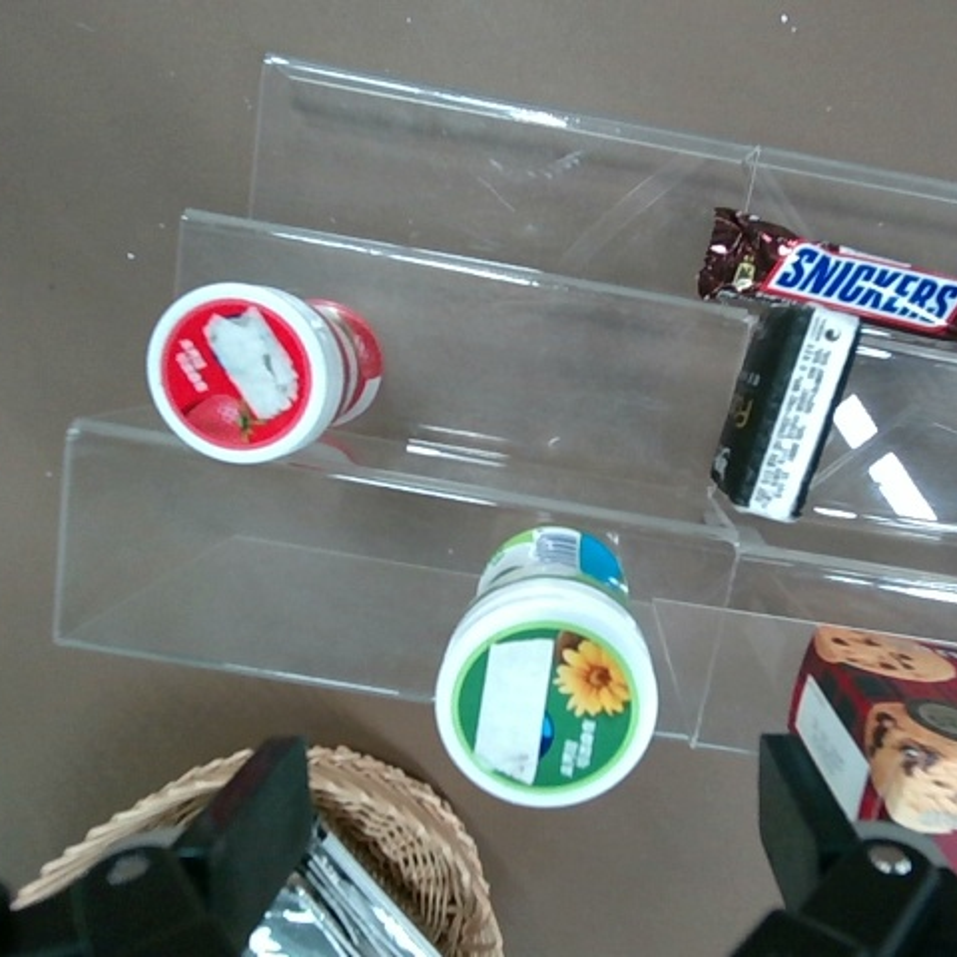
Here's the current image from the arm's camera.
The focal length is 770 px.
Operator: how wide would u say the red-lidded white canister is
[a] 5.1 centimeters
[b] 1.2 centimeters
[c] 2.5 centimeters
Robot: a
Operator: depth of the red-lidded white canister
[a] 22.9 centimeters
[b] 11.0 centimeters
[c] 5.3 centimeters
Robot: a
